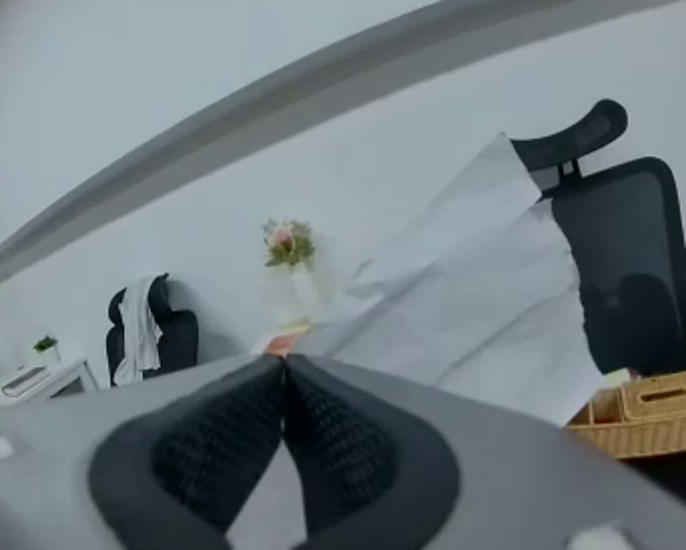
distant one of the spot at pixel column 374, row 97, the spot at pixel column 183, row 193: the spot at pixel column 183, row 193
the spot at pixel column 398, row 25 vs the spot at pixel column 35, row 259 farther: the spot at pixel column 35, row 259
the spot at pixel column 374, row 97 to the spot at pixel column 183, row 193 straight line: 30 inches
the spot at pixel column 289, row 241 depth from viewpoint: 34 inches
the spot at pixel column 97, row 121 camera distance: 30 inches
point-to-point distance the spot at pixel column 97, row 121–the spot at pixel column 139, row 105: 8 inches
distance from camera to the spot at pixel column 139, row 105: 29 inches
